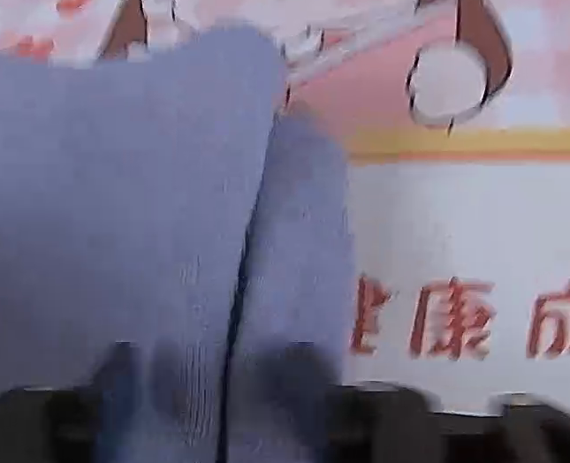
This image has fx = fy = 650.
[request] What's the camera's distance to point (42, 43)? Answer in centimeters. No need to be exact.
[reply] 35 cm
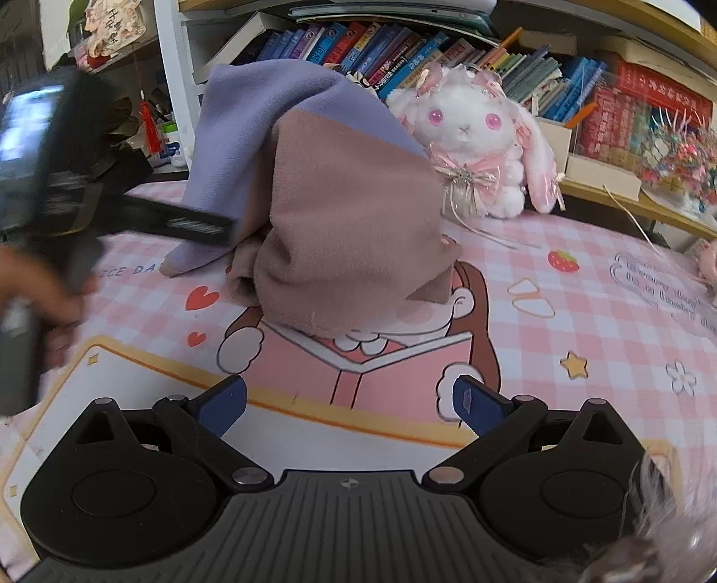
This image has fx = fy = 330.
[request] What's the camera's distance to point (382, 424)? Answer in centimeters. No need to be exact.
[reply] 19 cm
